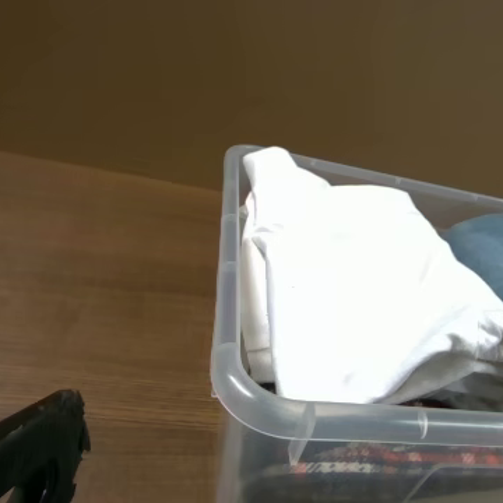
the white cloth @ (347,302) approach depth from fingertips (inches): 5
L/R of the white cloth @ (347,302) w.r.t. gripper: right
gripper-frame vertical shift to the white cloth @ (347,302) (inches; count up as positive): -2
